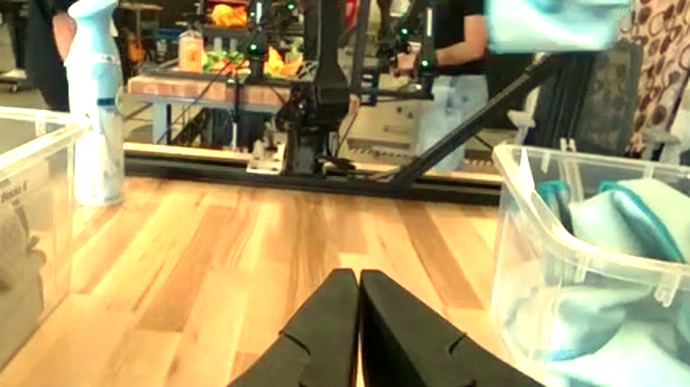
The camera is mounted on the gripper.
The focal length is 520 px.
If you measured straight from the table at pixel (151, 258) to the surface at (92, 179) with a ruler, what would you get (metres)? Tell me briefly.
0.170 metres

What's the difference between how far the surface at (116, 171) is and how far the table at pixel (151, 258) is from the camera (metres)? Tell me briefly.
That's about 0.124 metres.

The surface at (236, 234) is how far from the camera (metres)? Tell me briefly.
Depth: 0.588 metres.

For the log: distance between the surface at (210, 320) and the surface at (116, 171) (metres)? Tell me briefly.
Around 0.304 metres.

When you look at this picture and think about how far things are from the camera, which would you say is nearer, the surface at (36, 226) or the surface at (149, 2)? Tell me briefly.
The surface at (36, 226).

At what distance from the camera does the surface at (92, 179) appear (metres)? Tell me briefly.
It's roughly 0.605 metres from the lens.

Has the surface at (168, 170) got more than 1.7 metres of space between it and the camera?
no

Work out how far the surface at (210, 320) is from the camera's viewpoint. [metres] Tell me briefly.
Around 0.418 metres.

